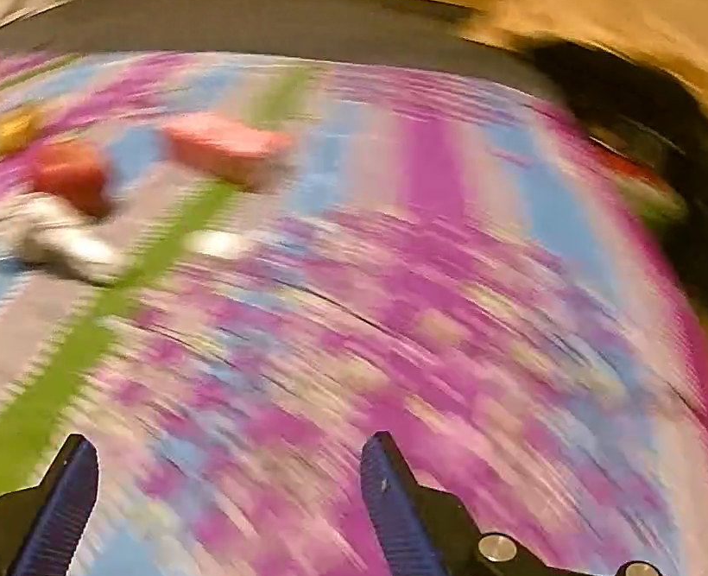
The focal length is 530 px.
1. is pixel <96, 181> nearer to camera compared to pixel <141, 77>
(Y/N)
Y
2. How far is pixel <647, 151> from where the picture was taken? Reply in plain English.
The camera depth at pixel <647, 151> is 113.3 cm.
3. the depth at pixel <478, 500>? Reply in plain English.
Looking through the camera, pixel <478, 500> is about 24.0 cm away.
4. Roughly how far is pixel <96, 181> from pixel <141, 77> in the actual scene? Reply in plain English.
Measured point to point, pixel <96, 181> and pixel <141, 77> are 44.3 cm apart.
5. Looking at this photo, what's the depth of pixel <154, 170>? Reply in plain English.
The depth of pixel <154, 170> is 48.9 cm.
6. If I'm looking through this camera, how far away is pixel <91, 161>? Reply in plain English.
Along the camera's viewing axis, pixel <91, 161> is 39.4 cm out.
